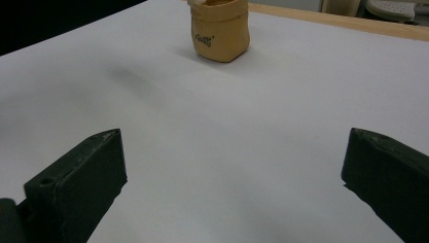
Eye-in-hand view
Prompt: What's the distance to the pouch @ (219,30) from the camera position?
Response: Depth: 28.1 centimeters.

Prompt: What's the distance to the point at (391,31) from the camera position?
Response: Depth: 34.2 centimeters.

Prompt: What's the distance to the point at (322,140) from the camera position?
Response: Depth: 19.3 centimeters.

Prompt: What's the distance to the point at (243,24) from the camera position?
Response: Depth: 29.1 centimeters.

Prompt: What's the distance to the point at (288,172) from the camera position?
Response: Depth: 17.5 centimeters.

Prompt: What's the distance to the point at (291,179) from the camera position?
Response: Depth: 17.1 centimeters.

